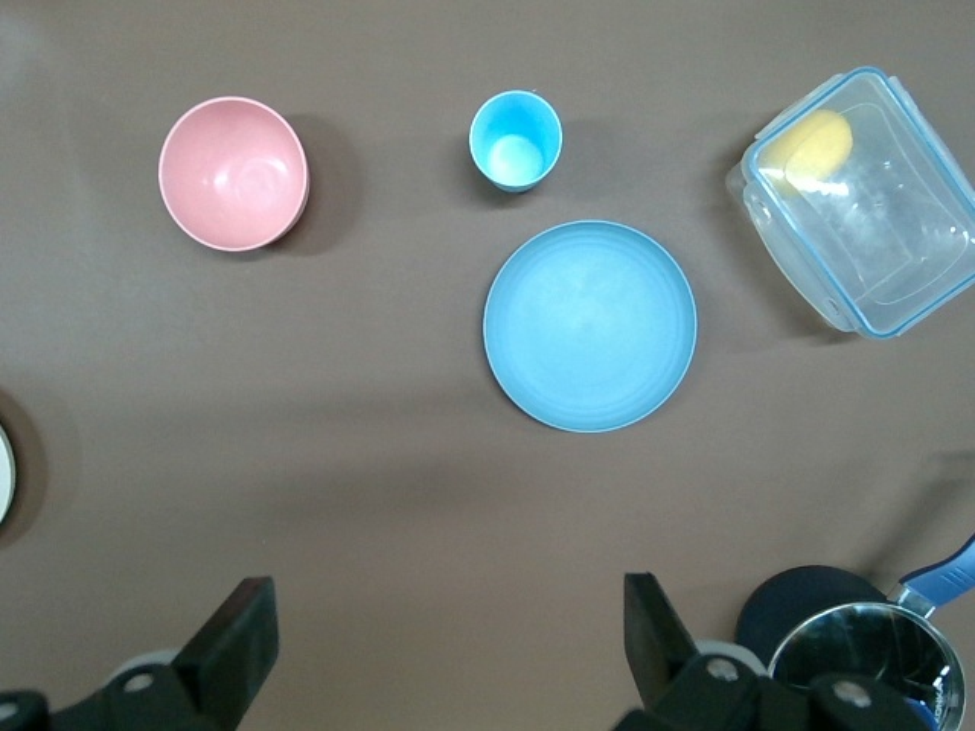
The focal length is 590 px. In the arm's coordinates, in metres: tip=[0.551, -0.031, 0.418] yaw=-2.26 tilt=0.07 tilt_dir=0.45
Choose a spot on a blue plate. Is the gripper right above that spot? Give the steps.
Blue plate: at (590, 323)
Going straight down, the gripper lands at: (503, 393)
Error right in the picture: about 0.084 m
Error up in the picture: about 0.066 m
Picture right, in the arm's axes = (cos(yaw), sin(yaw)) = (cos(-2.26), sin(-2.26)) = (-0.636, -0.772)
Picture up, in the arm's axes = (-sin(yaw), cos(yaw)) = (0.772, -0.636)
Move = error right * picture right + error up * picture up = 0.084 * (-0.636, -0.772) + 0.066 * (0.772, -0.636) = (-0.002, -0.107) m
New position = tip + move = (0.551, -0.031) + (-0.002, -0.107) = (0.549, -0.138) m
Distance to move = sqrt((-0.002)^2 + (-0.107)^2) = 0.107 m
Lined up (within 0.02 m)? 0.107 >= 0.02, so no
